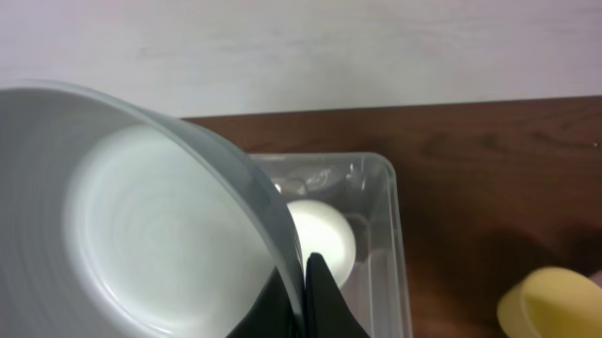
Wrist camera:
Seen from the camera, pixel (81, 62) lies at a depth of eighteen inches.
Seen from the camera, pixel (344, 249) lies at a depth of fourteen inches.
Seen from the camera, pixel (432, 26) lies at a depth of fifteen inches.
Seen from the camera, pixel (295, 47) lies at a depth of sixteen inches.
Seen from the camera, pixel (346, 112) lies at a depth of twenty-one inches.
